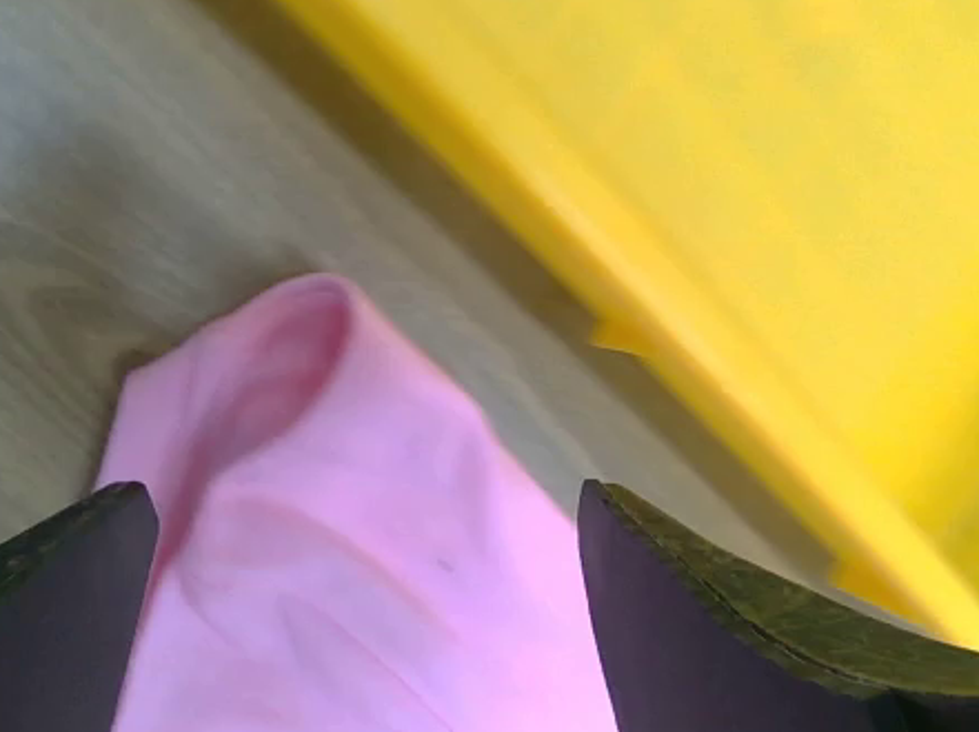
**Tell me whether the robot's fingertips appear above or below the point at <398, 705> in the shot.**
above

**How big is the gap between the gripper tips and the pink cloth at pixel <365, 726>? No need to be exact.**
11 centimeters

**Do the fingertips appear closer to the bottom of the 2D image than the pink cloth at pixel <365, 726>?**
no

